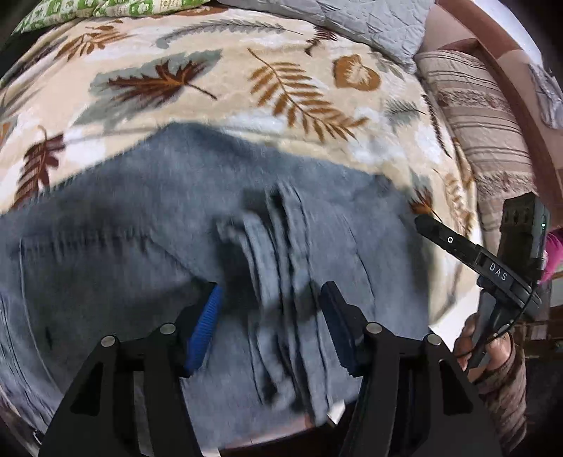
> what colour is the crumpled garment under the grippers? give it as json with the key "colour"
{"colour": "dark blue-grey"}
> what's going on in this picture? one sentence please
black grippers are over a crumpled dark blue-grey piece of clothing lying on a cream fabric with a leaf print, and a hand is holding another black gripper-like device on the right.
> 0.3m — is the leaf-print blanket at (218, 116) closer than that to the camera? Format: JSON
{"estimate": true}
